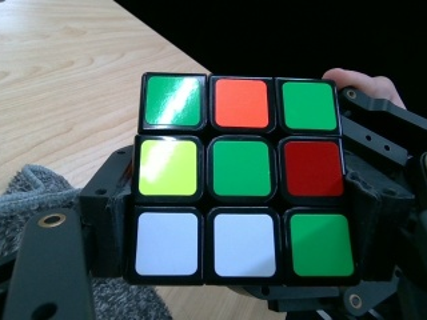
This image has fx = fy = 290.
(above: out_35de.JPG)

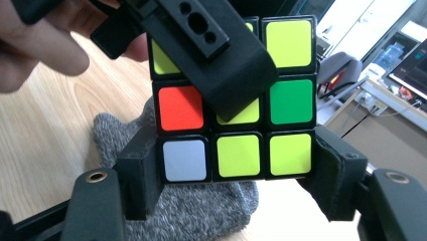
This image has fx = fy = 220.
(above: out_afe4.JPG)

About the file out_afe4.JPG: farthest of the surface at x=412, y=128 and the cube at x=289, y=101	the surface at x=412, y=128
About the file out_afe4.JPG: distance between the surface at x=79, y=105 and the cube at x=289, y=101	9.5 in
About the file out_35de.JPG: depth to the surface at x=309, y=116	3.5 in
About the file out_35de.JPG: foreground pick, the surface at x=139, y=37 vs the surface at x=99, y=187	the surface at x=99, y=187
